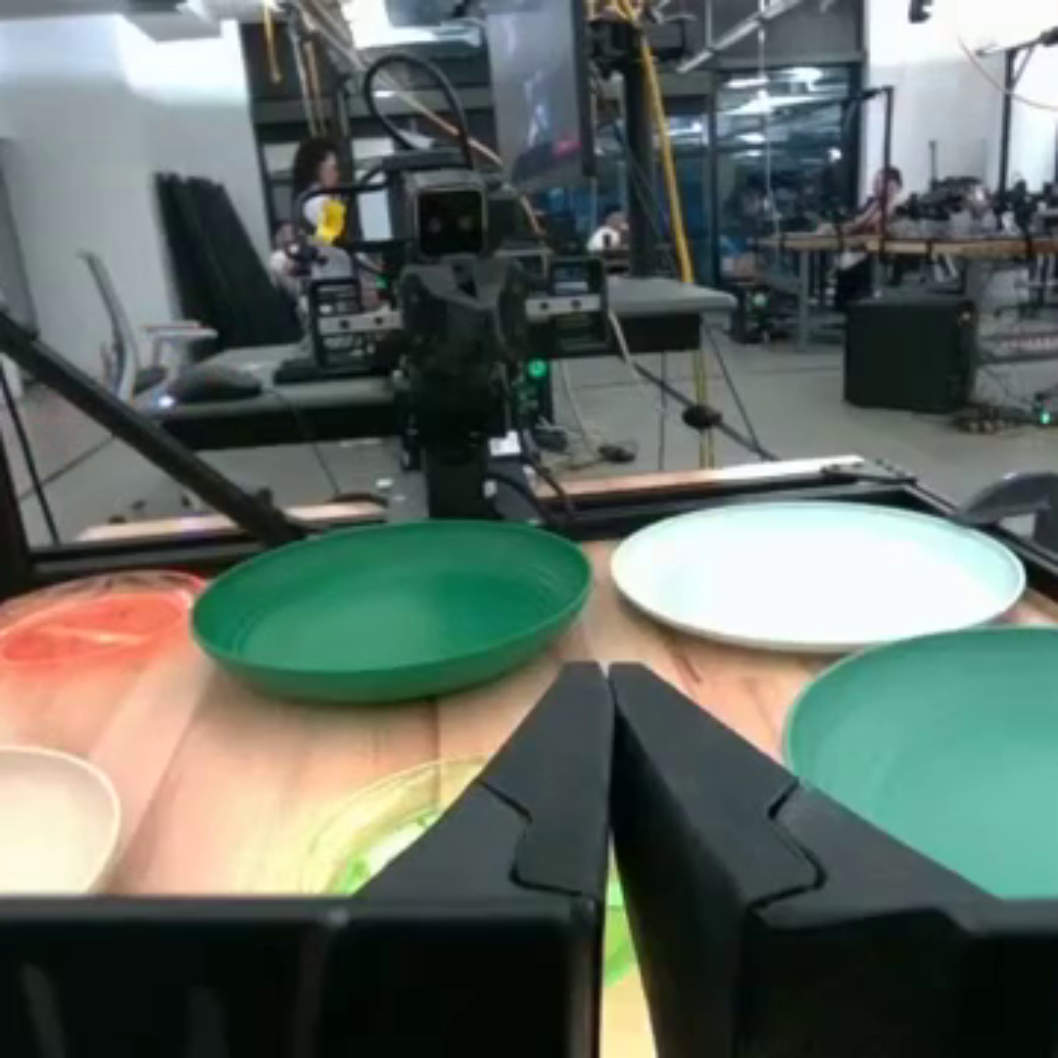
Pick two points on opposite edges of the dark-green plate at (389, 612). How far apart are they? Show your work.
Physical size ≈ 23.3 cm
Edges: (196, 633), (590, 592)
Size in the image = √((590 - 196)² + (633 - 592)²) = 396 px
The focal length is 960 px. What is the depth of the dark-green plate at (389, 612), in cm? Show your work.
Distance from the camera = focal length × physical size / size in the image = 960 × 23.3 / 396 = 56.5 cm
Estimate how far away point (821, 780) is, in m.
0.401
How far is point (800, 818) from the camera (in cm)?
6.9
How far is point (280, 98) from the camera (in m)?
4.221
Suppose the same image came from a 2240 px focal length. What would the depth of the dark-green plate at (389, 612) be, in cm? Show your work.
Distance from the camera = focal length × physical size / size in the image = 2240 × 23.3 / 396 = 131.8 cm
